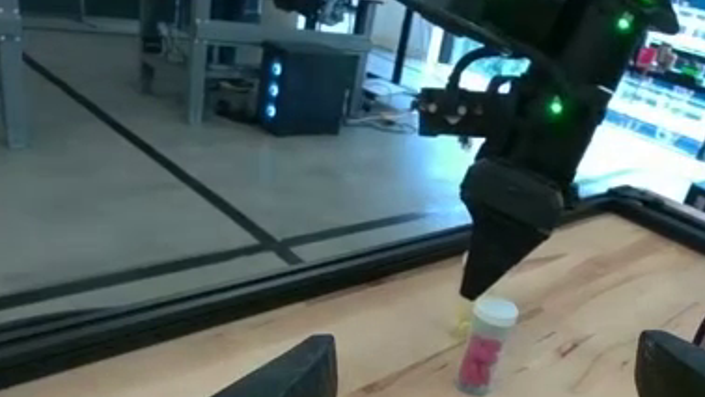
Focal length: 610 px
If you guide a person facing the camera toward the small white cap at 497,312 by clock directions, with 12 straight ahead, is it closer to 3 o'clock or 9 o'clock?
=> 9 o'clock
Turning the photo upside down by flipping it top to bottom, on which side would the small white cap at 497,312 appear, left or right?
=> Right
